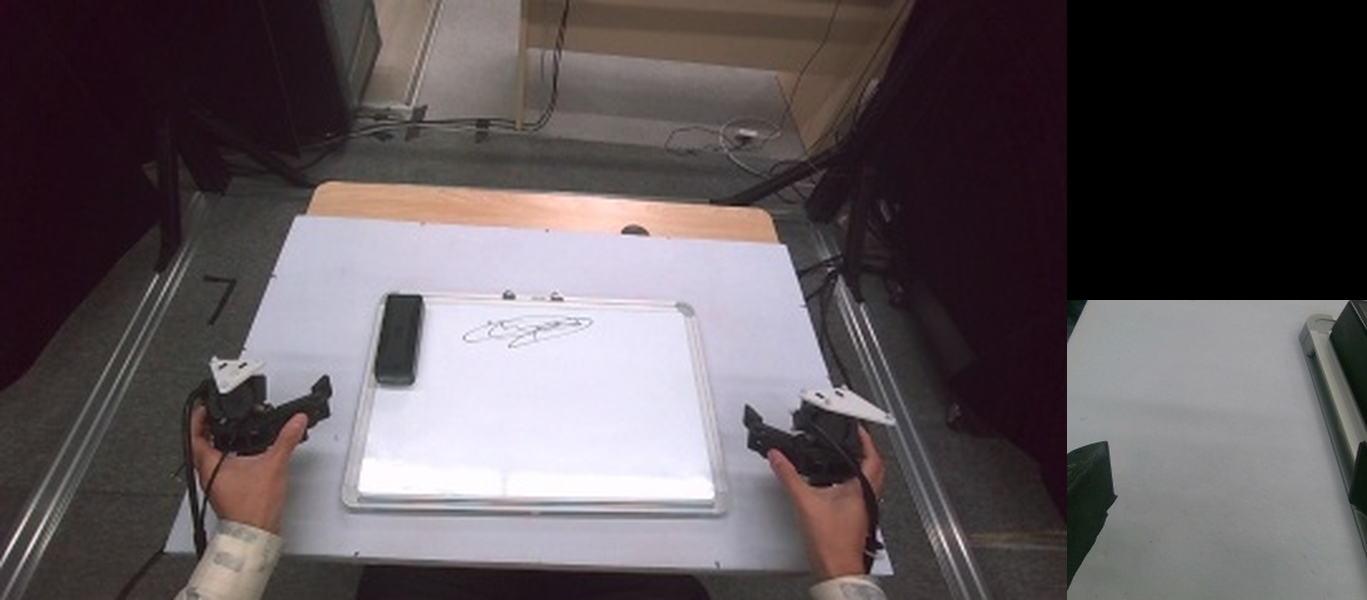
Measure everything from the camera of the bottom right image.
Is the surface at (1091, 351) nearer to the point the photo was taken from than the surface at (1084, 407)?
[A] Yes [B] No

[B]

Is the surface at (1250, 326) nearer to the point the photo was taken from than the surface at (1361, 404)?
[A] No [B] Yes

[A]

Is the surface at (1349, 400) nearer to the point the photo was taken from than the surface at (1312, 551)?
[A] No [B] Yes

[A]

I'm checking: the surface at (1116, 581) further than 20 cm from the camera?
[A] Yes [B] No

[B]

